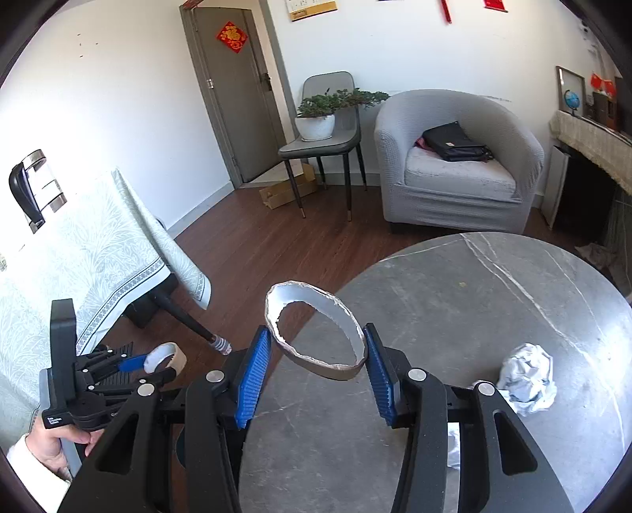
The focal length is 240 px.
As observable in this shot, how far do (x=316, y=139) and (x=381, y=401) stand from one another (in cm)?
134.8

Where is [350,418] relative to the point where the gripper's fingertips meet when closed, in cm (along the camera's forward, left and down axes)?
(2.0, -2.4, 7.4)

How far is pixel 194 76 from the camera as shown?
141.0cm

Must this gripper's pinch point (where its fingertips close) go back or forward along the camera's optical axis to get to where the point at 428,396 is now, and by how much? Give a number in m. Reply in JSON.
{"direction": "back", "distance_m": 0.067}

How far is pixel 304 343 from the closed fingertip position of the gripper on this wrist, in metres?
0.085

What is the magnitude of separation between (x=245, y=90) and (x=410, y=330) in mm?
2577

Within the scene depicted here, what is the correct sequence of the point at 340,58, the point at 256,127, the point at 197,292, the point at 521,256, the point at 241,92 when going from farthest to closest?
the point at 256,127 → the point at 241,92 → the point at 340,58 → the point at 197,292 → the point at 521,256

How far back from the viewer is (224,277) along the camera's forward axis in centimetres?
117.1

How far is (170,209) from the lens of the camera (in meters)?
1.649

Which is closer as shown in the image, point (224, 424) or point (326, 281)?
point (224, 424)

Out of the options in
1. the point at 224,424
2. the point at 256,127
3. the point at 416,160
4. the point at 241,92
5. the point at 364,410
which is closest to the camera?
the point at 224,424

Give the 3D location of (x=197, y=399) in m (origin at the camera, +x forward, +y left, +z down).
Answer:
(0.061, 0.037, 0.042)

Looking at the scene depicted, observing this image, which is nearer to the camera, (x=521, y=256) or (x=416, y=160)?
(x=521, y=256)

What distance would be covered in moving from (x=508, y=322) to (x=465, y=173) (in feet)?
2.665

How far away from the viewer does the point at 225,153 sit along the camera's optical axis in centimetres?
197.2

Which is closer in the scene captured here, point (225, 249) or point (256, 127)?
point (225, 249)

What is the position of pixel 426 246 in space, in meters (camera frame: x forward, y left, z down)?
(0.268, -0.132, -0.023)

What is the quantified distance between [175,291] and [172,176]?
3.327 feet

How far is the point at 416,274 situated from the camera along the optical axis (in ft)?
0.787

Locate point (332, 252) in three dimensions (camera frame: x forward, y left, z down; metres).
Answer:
(1.140, -0.082, -0.064)

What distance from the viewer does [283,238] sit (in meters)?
1.319

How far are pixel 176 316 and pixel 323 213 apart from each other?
103.8 cm

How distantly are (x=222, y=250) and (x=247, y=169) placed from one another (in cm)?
122.0

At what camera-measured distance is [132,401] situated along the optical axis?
5.4 centimetres

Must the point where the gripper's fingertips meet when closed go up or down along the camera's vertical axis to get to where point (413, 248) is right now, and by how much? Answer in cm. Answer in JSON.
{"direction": "up", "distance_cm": 5.7}

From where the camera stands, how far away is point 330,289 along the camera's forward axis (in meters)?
0.960

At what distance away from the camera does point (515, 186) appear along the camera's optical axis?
662mm
